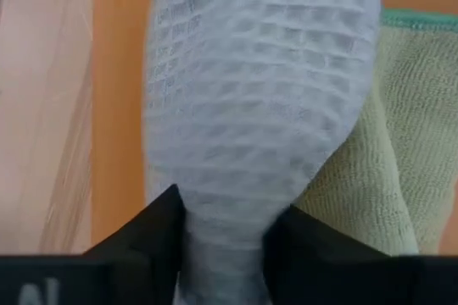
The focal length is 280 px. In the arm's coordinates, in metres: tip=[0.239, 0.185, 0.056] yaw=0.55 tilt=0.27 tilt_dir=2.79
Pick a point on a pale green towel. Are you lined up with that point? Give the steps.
Pale green towel: at (399, 145)
Spot straight below the gripper: (221, 200)
Error right in the picture ≈ 0.087 m
Error up in the picture ≈ 0.018 m
Picture right, in the arm's axes = (cos(yaw), sin(yaw)) = (cos(0.55), sin(0.55)) = (0.853, 0.523)
Picture up, in the arm's axes = (-sin(yaw), cos(yaw)) = (-0.523, 0.853)
Move = error right × picture right + error up × picture up = 0.087 × (0.853, 0.523) + 0.018 × (-0.523, 0.853) = (0.065, 0.061) m
New position = tip + move = (0.239, 0.185) + (0.065, 0.061) = (0.304, 0.246) m
Distance to move = √(0.065² + 0.061²) = 0.089 m
Lined up (within 0.02 m)? 0.089 ≥ 0.02, so no
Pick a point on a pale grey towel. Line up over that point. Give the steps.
Pale grey towel: at (254, 110)
Spot straight below the gripper: (221, 200)
Error right in the picture ≈ 0.010 m
Error up in the picture ≈ 0.035 m
Picture right, in the arm's axes = (cos(yaw), sin(yaw)) = (cos(0.55), sin(0.55)) = (0.853, 0.523)
Picture up, in the arm's axes = (-sin(yaw), cos(yaw)) = (-0.523, 0.853)
Move = error right × picture right + error up × picture up = 0.010 × (0.853, 0.523) + 0.035 × (-0.523, 0.853) = (-0.010, 0.035) m
New position = tip + move = (0.239, 0.185) + (-0.010, 0.035) = (0.229, 0.220) m
Distance to move = √((-0.010)² + 0.035²) = 0.036 m
Lined up to begin with (within 0.02 m)? 0.036 ≥ 0.02, so no
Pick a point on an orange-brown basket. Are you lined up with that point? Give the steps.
Orange-brown basket: at (114, 127)
Spot straight below the gripper: (221, 200)
Error right in the picture ≈ -0.070 m
Error up in the picture ≈ 0.024 m
Picture right, in the arm's axes = (cos(yaw), sin(yaw)) = (cos(0.55), sin(0.55)) = (0.853, 0.523)
Picture up, in the arm's axes = (-sin(yaw), cos(yaw)) = (-0.523, 0.853)
Move = error right × picture right + error up × picture up = -0.070 × (0.853, 0.523) + 0.024 × (-0.523, 0.853) = (-0.072, -0.016) m
New position = tip + move = (0.239, 0.185) + (-0.072, -0.016) = (0.167, 0.169) m
Distance to move = √((-0.072)² + (-0.016)²) = 0.074 m
Lined up (within 0.02 m)? 0.074 ≥ 0.02, so no
